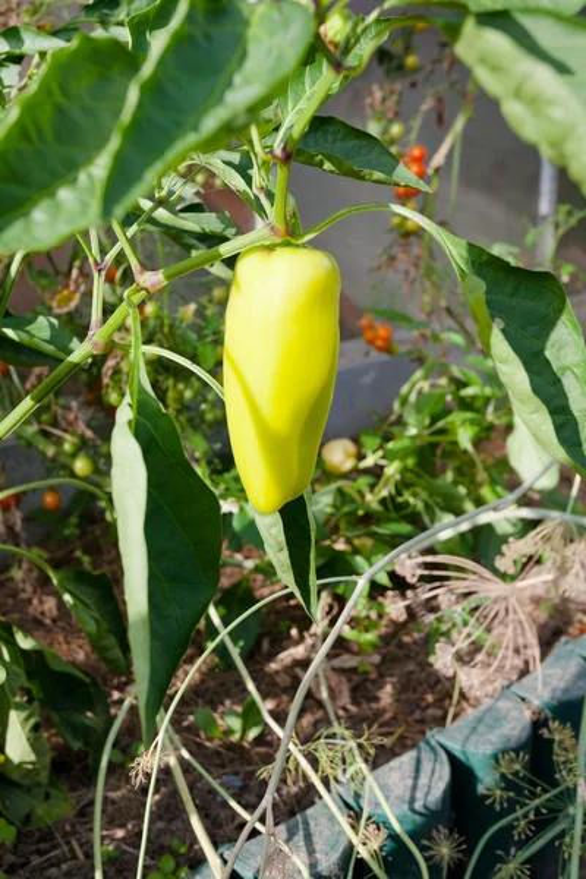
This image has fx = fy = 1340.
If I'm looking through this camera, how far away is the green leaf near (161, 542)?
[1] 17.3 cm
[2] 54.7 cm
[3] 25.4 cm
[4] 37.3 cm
[2]
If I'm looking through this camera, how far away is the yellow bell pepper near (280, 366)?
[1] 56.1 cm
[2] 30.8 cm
[1]
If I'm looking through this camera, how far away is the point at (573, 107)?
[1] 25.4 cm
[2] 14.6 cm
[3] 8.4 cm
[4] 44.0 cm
[4]
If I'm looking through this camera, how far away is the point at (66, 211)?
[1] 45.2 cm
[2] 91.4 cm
[1]
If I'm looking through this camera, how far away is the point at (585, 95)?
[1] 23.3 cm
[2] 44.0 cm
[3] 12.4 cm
[2]
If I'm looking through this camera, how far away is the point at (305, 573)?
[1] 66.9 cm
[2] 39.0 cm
[1]
